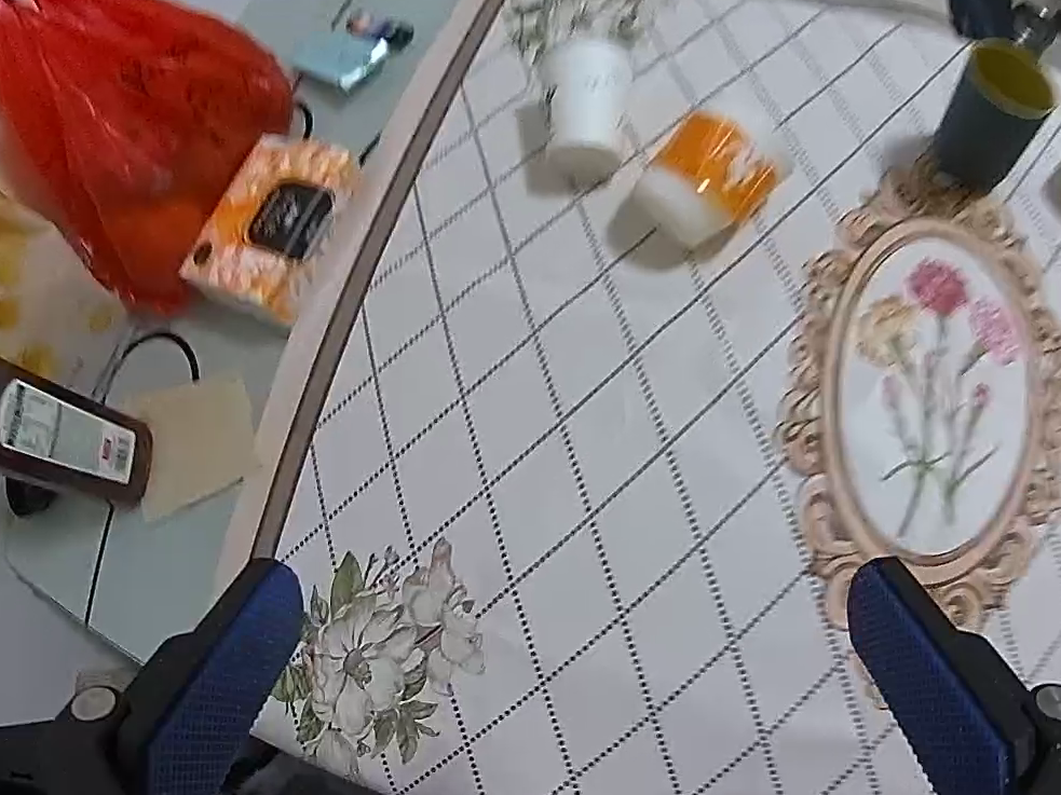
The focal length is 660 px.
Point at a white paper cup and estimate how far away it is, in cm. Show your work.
Location: (583, 74)
Edges: (546, 110), (624, 110)
Span in pixels = 624 − 546 = 78 px
Actual span ≈ 5.3 cm
Distance = focal length × actual span / span in pixels = 660 × 5.3 / 78 = 44.8 cm
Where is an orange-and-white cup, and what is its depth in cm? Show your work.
Location: (721, 162)
Edges: (673, 132), (754, 212)
Span in pixels = √((754 − 673)² + (212 − 132)²) = 114 px
Actual span ≈ 7.2 cm
Distance = focal length × actual span / span in pixels = 660 × 7.2 / 114 = 41.7 cm
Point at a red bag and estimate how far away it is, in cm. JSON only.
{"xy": [134, 99], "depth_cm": 38.5}
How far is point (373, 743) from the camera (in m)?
0.354
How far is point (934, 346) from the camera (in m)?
0.395
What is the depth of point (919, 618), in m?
0.091
